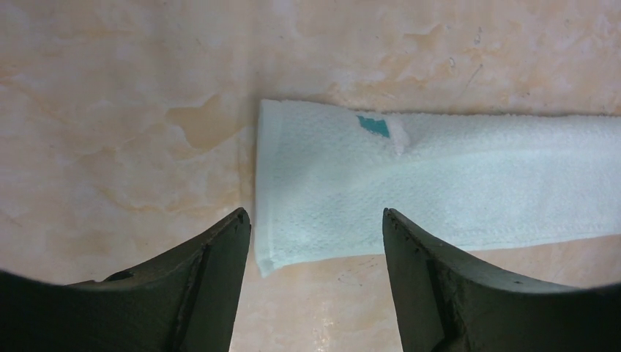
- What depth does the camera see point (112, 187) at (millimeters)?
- 177 mm
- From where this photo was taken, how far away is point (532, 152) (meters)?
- 0.256 m
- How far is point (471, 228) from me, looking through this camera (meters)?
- 0.265 m
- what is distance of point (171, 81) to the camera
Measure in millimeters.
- 169 mm
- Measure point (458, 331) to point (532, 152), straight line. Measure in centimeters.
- 24.1 cm
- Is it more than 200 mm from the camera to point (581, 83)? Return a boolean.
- true
